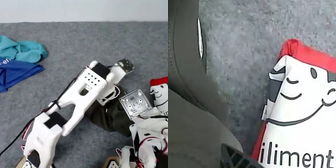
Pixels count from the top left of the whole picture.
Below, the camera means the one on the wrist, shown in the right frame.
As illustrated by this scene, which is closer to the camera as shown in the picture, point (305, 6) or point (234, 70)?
point (234, 70)

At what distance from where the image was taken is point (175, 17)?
22.3 centimetres

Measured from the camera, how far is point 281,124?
0.28 metres

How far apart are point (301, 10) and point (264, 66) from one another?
0.09 meters

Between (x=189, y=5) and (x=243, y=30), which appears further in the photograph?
(x=243, y=30)

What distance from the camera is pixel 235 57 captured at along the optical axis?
1.040 ft

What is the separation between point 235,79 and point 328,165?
4.70 inches

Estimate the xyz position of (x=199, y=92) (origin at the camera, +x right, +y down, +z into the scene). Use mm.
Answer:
(-38, 6, 233)

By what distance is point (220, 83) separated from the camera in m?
0.30

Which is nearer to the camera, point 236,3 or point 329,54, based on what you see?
point 236,3

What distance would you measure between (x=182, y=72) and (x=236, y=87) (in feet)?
0.31

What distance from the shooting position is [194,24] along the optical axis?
231 millimetres

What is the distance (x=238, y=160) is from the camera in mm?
121

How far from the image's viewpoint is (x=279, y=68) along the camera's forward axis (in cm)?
28.9

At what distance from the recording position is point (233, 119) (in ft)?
1.00

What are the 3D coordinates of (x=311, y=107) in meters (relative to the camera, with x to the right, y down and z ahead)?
(0.054, 0.022, 0.291)

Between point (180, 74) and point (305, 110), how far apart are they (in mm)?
121
